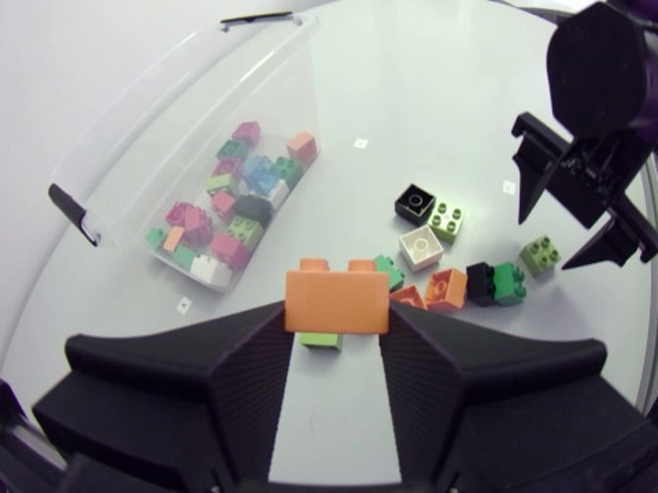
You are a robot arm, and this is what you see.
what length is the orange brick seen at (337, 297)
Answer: 3.2 cm
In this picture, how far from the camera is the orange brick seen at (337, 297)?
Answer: 9.3 cm
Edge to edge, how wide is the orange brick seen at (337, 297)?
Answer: 2.0 cm
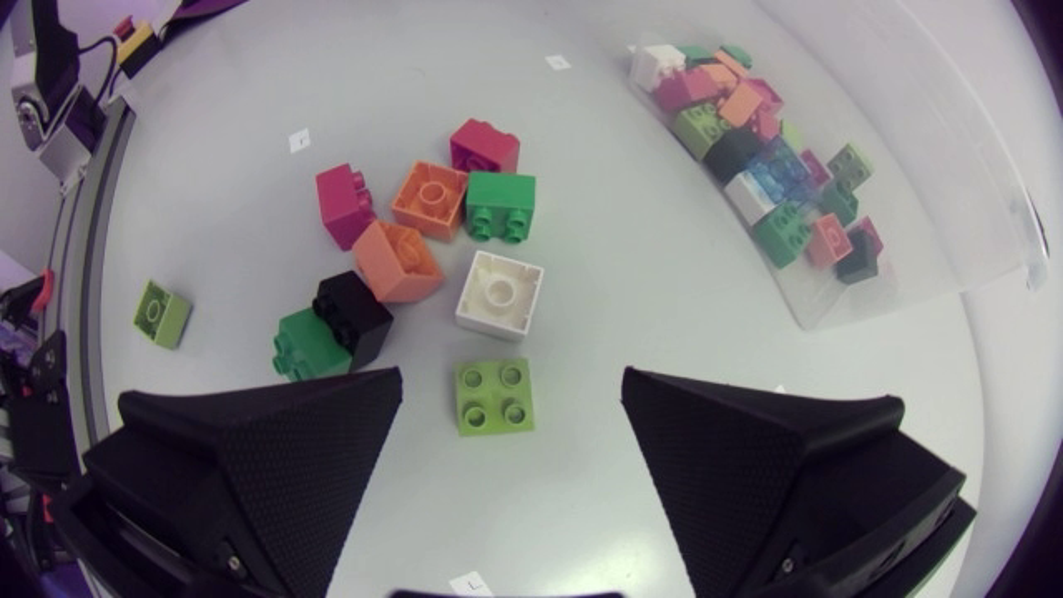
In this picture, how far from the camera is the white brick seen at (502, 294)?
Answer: 17.1 cm
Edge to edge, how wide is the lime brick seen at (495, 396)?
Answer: 3.1 cm
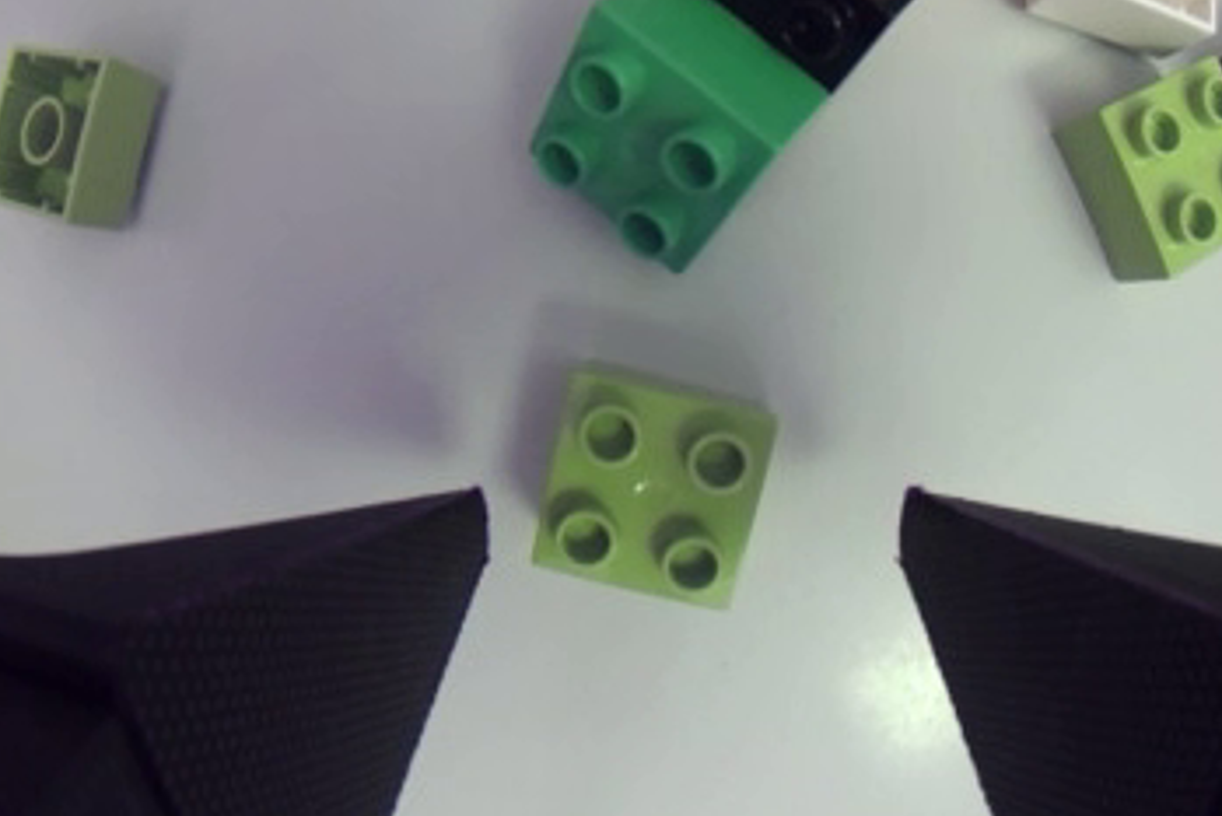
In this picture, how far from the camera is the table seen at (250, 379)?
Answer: 13.2 cm
